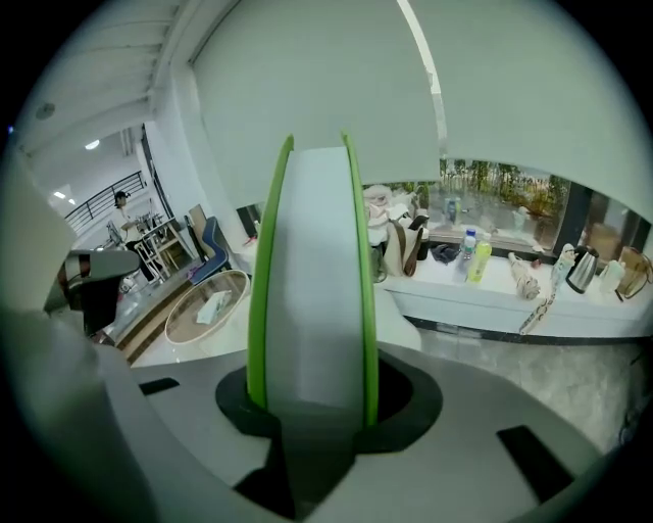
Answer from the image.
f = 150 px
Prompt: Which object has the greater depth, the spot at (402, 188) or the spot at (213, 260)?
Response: the spot at (213, 260)

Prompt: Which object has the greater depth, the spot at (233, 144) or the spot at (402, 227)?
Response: the spot at (233, 144)

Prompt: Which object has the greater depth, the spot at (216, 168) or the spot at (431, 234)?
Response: the spot at (216, 168)

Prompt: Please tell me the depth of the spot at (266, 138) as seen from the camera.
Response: 787 mm

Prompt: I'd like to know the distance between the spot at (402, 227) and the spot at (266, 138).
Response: 964 mm

